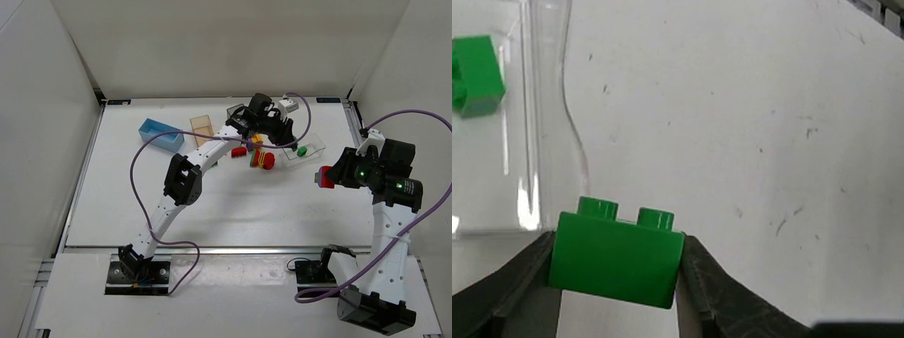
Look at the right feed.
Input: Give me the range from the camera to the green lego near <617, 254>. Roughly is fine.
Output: 121mm
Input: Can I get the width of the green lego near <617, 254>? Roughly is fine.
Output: 19mm
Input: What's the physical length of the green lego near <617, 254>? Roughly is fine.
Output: 31mm
